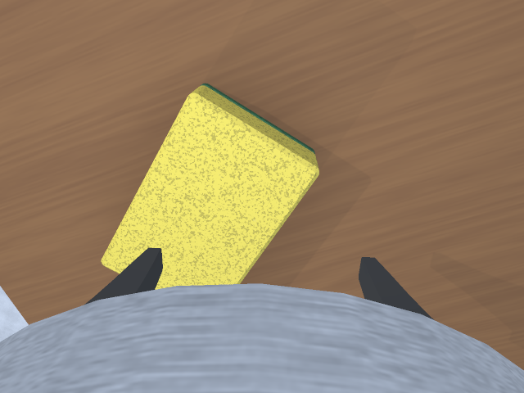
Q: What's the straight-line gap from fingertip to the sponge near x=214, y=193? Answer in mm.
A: Looks like 82 millimeters.
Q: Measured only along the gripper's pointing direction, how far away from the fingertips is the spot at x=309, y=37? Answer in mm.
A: The spot at x=309, y=37 is 108 millimeters ahead.
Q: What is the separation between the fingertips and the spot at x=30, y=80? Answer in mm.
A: My estimate: 165 millimeters.
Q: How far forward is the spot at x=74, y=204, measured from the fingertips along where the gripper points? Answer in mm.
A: About 111 millimeters.
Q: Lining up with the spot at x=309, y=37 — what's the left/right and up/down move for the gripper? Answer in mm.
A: Shift it 20 millimeters right and 53 millimeters up.
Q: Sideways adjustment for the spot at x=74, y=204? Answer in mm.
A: 108 millimeters left, roughly.
